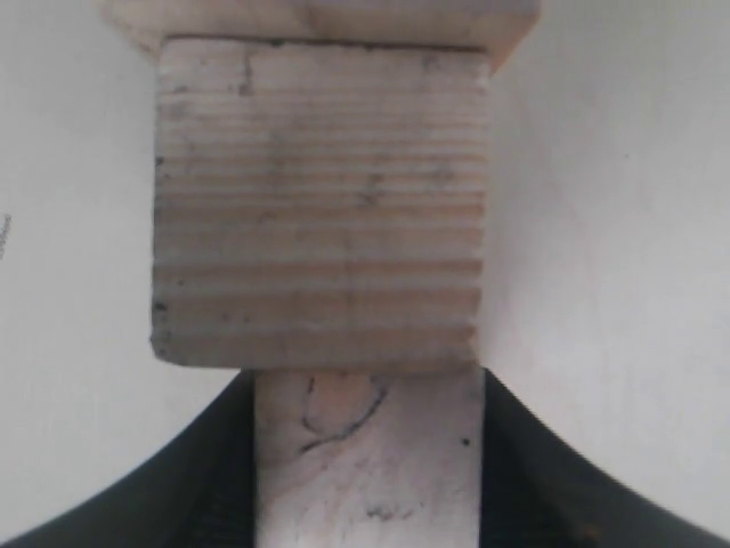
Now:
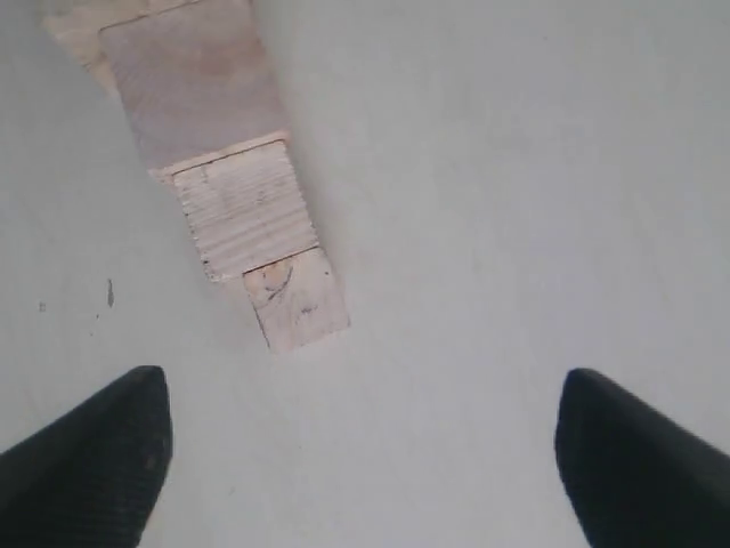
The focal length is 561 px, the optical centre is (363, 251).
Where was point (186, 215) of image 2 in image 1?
[159, 161]
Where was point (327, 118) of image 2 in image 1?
[576, 57]
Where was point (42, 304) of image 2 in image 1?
out of view
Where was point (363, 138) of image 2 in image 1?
[632, 131]
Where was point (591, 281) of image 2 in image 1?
out of view
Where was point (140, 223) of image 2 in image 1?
[107, 129]
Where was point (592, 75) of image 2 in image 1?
out of view
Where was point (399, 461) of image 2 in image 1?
out of view
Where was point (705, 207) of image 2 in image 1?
out of view
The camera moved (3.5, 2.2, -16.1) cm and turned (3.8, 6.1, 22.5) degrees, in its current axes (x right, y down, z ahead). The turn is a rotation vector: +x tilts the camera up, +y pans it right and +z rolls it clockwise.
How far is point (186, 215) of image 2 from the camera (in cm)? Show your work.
In image 1: (159, 161)
Lens distortion: small
Without the rotation = (159, 161) rotated by (-3.8, -6.1, -22.5) degrees = (78, 295)
Disparity in x = 78 - 186 = -108 px
Pixels from centre = 78 - 363 = -285 px
Depth = (focal length · move right - pixels from centre · move ahead) / disparity = (561 · 3.5 - (-285) · (-16.1)) / (-108) = (1963.5 - 4588.5) / (-108) = -2625 / (-108) = 24.3 cm
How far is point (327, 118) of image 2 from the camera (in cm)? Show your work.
In image 1: (576, 57)
Lens distortion: small
Without the rotation = (576, 57) rotated by (-3.8, -6.1, -22.5) degrees = (430, 50)
Disparity in x = 430 - 327 = 103 px
Pixels from centre = 430 - 363 = 67 px
Depth = (focal length · move right - pixels from centre · move ahead) / disparity = (561 · 3.5 - 67 · (-16.1)) / 103 = (1963.5 - (-1078.7)) / 103 = 3042.2 / 103 = 29.5 cm
